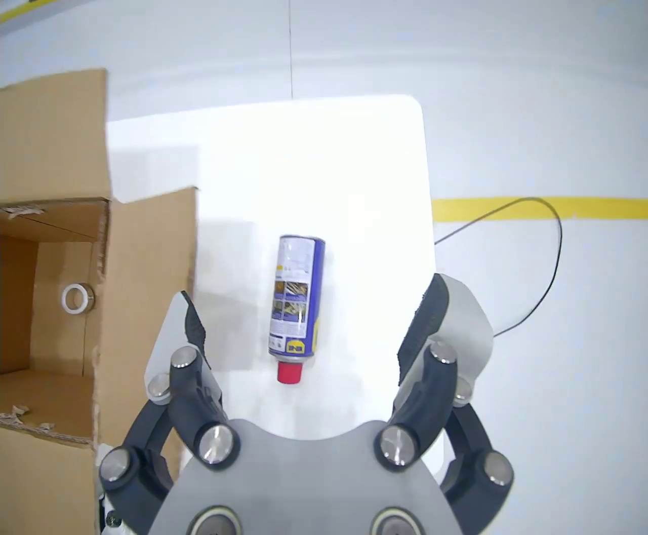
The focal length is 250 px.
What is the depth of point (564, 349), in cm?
85.9
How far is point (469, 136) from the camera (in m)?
1.013
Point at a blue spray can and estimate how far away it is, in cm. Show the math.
Pixel: (296, 304)
Opposite edges: (288, 384), (302, 237)
Apparent size = sqrt((302 - 288)^2 + (384 - 237)^2) = 148 px
Physical size ≈ 19.1 cm
Depth = focal length * physical size / apparent size = 250 * 19.1 / 148 = 32.3 cm
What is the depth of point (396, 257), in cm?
37.5
